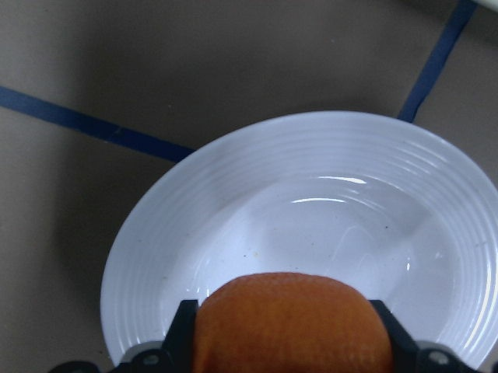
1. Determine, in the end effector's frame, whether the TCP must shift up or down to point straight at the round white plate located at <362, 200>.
up
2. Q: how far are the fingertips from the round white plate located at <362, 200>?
7.4 centimeters
